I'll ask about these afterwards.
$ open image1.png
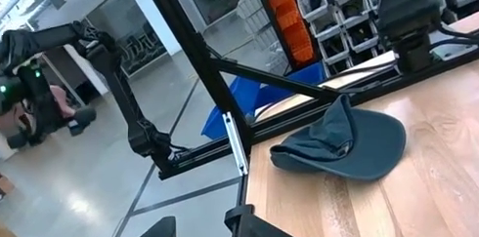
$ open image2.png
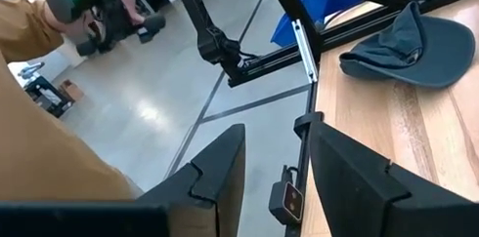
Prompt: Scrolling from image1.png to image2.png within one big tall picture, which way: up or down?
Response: down

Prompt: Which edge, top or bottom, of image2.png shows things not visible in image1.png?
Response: bottom

